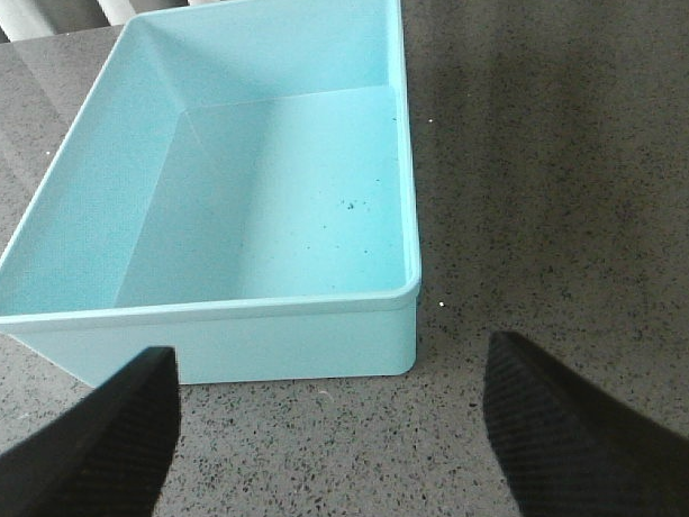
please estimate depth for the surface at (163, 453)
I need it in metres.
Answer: The surface at (163, 453) sits about 0.099 m away.
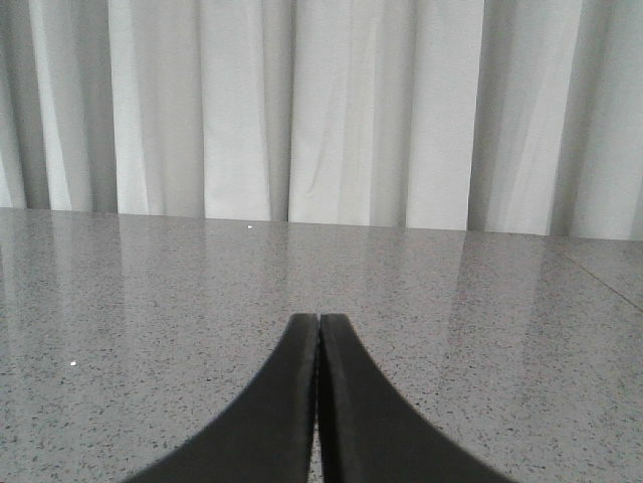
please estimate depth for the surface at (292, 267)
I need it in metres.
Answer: The surface at (292, 267) sits about 0.577 m away.
